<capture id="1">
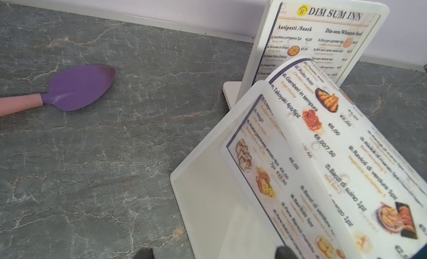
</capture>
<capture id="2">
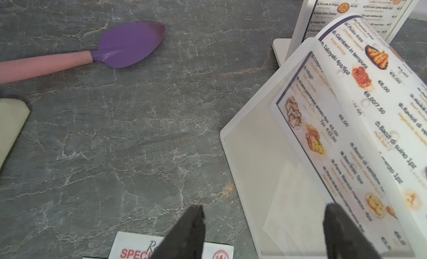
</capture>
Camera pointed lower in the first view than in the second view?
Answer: no
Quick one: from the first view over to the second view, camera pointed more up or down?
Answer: down
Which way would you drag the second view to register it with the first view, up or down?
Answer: down
